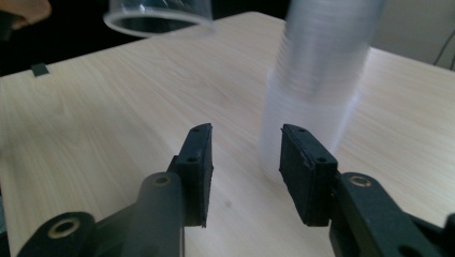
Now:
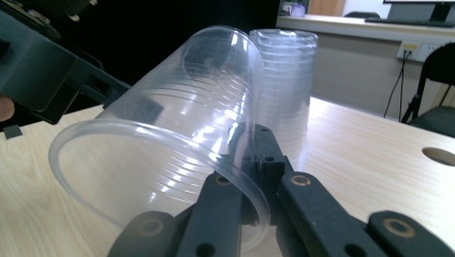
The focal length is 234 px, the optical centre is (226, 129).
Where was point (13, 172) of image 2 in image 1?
[43, 109]
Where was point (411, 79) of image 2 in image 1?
out of view
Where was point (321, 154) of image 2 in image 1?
[362, 106]
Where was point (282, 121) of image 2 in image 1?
[337, 57]
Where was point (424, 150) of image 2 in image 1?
out of view
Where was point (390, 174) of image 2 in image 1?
[443, 131]
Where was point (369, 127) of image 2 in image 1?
[422, 79]
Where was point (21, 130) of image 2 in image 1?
[48, 68]
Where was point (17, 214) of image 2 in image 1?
[51, 148]
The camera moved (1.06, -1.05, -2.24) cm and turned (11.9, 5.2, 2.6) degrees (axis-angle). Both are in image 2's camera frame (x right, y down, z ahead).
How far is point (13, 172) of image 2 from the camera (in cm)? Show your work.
Same point in image 1: (43, 109)
Lens distortion: small
With the camera's turn undone = (43, 109) rotated by (-11.9, -5.2, -2.6) degrees = (5, 168)
Shift in x = 5 - 13 = -8 px, too small to triangulate
Estimated depth: about 30.4 cm
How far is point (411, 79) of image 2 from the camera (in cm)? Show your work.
Same point in image 1: out of view, so can't triangulate
Estimated depth: about 121.2 cm
